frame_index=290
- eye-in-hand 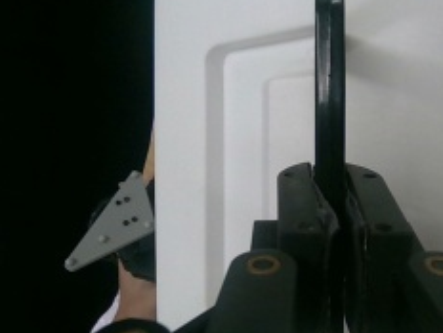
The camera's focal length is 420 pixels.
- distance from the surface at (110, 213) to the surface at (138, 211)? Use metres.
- 0.023 m.
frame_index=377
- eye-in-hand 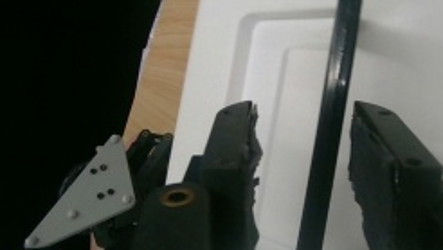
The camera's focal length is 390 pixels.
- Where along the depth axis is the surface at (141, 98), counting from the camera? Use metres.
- 0.495 m.
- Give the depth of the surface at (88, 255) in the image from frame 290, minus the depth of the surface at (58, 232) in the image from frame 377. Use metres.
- 0.065 m.
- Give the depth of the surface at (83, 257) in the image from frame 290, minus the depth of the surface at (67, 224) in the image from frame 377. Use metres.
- 0.062 m.
